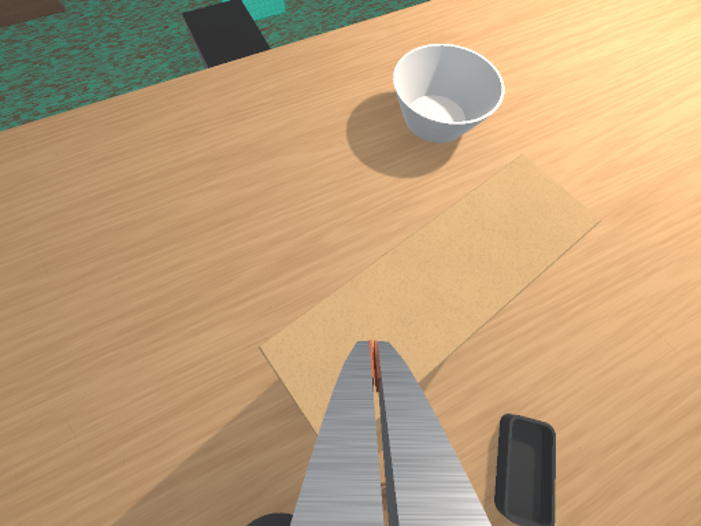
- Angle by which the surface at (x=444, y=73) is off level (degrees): 66
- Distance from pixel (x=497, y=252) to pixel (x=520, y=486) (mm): 193
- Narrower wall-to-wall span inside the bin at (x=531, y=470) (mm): 30
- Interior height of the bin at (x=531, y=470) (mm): 14
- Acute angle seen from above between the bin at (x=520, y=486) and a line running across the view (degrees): 76
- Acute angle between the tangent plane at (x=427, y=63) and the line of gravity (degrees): 23
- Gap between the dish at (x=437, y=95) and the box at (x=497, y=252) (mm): 102
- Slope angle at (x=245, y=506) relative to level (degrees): 0
